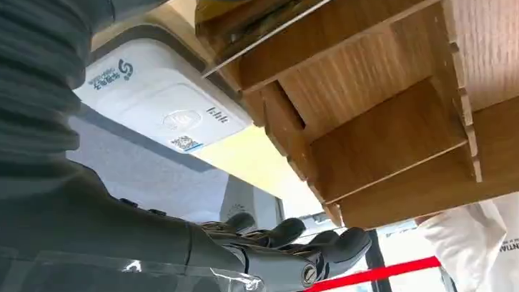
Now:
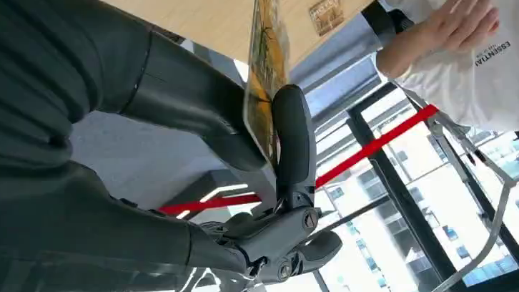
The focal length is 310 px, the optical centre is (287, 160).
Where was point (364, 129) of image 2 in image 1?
[370, 233]
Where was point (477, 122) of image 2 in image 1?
out of view
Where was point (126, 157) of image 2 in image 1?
[138, 189]
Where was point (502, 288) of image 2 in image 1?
out of view
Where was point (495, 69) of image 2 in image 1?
[516, 263]
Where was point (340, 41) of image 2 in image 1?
hidden
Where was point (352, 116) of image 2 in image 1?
hidden
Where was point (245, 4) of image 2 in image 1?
hidden
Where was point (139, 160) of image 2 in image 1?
[149, 195]
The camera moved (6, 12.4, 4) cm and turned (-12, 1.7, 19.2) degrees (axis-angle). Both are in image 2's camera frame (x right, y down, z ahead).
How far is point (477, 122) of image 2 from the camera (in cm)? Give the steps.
In image 1: out of view, so can't triangulate
Estimated depth ≈ 82.0 cm
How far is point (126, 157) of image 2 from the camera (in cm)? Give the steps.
In image 1: (138, 189)
Lens distortion: small
Corrected for the turn = (138, 189) rotated by (12, -1.7, -19.2) degrees = (136, 174)
Shift in y = 174 - 157 = 17 px
Pixels from centre = 174 - 160 = 14 px
Depth = (focal length · move down - pixels from centre · move ahead) / shift = (310 · 12.4 - 14 · 4) / 17 = (3844 - 56) / 17 = 3788 / 17 = 222.8 cm
